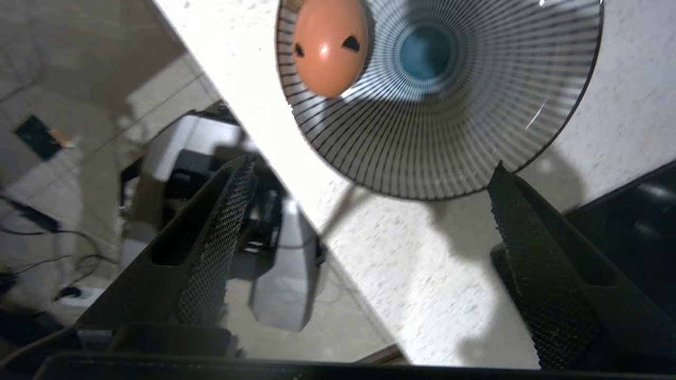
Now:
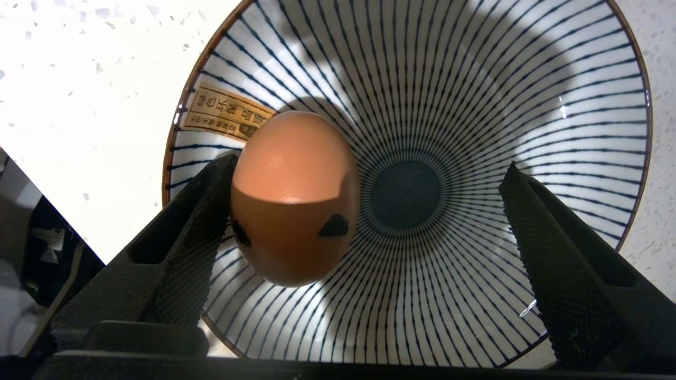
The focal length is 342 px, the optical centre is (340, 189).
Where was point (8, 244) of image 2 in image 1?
[146, 209]
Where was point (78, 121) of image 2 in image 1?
[219, 20]
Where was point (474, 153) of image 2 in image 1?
[470, 12]
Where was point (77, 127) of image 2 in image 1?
[218, 24]
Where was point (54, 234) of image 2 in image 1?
[176, 201]
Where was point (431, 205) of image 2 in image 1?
[442, 57]
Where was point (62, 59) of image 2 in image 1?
out of view
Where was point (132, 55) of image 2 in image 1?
out of view
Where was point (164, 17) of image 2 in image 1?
out of view
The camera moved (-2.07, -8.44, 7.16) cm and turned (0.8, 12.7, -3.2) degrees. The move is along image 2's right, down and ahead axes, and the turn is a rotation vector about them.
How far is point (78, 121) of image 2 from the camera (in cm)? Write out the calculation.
Same point in image 1: (219, 20)
Lens distortion: small
Corrected for the turn = (219, 20) rotated by (-0.8, -12.7, 3.2) degrees = (137, -2)
Disparity in y = -2 - 121 = -123 px
Pixels from centre = -2 - 189 = -191 px
Depth = (focal length * move down - pixels from centre * move ahead) / disparity = (342 * (-8.44) - (-191) * 7.16) / (-123) = (-2886.48 - (-1367.56)) / (-123) = -1518.92 / (-123) = 12.3 cm
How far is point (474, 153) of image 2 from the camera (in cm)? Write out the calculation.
Same point in image 1: (470, 12)
Lens distortion: small
Corrected for the turn = (470, 12) rotated by (-0.8, -12.7, 3.2) degrees = (397, 33)
Disparity in y = 33 - 153 = -120 px
Pixels from centre = 33 - 189 = -156 px
Depth = (focal length * move down - pixels from centre * move ahead) / disparity = (342 * (-8.44) - (-156) * 7.16) / (-120) = (-2886.48 - (-1116.96)) / (-120) = -1769.52 / (-120) = 14.7 cm
